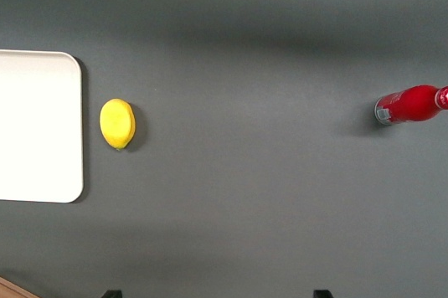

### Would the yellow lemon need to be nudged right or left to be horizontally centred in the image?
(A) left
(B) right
B

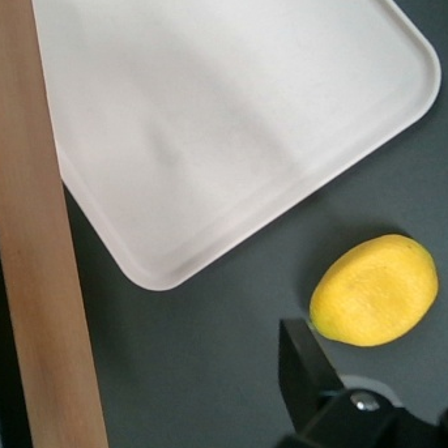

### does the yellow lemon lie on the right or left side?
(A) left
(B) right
B

